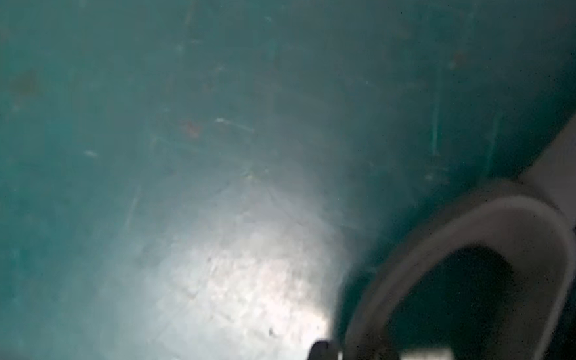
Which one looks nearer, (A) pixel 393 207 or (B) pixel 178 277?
(A) pixel 393 207

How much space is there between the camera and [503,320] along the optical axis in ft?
0.289

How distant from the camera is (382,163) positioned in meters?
0.094

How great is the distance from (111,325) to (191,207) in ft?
0.133

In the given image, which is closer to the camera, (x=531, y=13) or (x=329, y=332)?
(x=531, y=13)

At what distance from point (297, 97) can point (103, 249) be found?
6.4 centimetres

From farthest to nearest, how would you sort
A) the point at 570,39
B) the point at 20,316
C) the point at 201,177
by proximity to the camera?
the point at 20,316 → the point at 201,177 → the point at 570,39

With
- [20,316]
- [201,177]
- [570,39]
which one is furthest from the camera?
[20,316]

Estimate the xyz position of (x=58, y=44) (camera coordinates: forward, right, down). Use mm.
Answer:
(108, -54, -31)

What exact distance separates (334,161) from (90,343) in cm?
8.3

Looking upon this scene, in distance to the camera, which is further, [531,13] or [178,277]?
[178,277]

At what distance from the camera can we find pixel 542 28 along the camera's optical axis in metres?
0.078

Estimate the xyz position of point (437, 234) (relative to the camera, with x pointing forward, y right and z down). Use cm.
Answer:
(8.4, 2.9, 0.9)

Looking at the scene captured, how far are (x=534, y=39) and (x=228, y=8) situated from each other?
0.063 m

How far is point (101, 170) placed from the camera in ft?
0.373

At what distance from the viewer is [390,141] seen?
9.2cm

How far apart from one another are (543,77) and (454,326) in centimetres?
5.1

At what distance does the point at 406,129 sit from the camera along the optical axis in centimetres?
9.1

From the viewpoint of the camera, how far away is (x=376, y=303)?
0.089m

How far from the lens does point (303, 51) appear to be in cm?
9.2

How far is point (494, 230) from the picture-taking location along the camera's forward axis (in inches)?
3.21

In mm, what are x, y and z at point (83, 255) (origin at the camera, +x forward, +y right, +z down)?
(122, -52, 17)

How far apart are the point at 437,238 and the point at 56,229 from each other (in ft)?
0.317
